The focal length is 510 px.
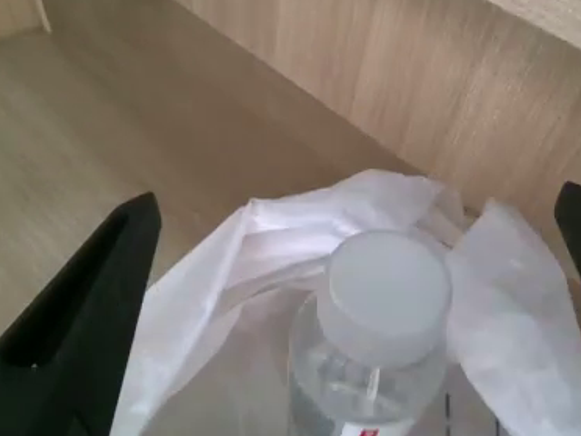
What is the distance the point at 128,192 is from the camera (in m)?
0.38

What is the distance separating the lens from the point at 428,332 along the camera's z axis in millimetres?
178

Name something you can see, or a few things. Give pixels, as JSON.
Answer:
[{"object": "white cap", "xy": [388, 291]}, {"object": "clear bottle", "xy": [355, 375]}, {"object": "shopping bag", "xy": [270, 250]}]

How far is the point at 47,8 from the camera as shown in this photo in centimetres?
51.8

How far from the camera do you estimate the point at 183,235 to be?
36.4cm
